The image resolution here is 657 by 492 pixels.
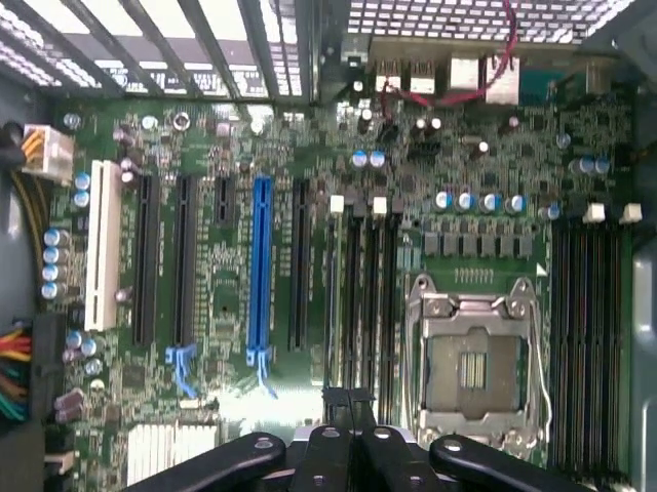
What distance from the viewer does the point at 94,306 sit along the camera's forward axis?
203 mm

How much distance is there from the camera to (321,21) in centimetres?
15.5

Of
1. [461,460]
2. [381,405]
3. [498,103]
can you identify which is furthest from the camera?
[381,405]

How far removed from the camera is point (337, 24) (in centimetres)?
17.8

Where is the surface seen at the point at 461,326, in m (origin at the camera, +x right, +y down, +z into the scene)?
(0.071, 0.040, 0.214)

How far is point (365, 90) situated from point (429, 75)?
0.03m

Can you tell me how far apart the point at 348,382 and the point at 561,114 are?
19.3 centimetres

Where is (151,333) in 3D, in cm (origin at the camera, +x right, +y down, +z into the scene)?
(-9.4, 4.4, 21.4)

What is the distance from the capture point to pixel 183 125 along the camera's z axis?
219mm

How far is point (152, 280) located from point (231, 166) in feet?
0.24

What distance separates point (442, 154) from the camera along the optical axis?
0.22 metres

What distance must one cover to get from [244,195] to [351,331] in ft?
0.31

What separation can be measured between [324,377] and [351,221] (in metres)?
0.09

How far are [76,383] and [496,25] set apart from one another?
0.27 metres

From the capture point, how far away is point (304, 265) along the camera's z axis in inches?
8.58

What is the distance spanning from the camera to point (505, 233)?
22.3cm

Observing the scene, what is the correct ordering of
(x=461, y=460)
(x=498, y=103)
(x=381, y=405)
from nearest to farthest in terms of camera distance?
(x=461, y=460) → (x=498, y=103) → (x=381, y=405)

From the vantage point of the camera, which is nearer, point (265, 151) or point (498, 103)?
point (498, 103)

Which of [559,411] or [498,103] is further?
[559,411]

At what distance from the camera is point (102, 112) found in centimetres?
21.8

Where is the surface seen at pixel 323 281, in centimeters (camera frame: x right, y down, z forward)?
(-0.2, 1.7, 21.9)

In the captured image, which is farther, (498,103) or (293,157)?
(293,157)

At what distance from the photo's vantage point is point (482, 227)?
0.22 metres
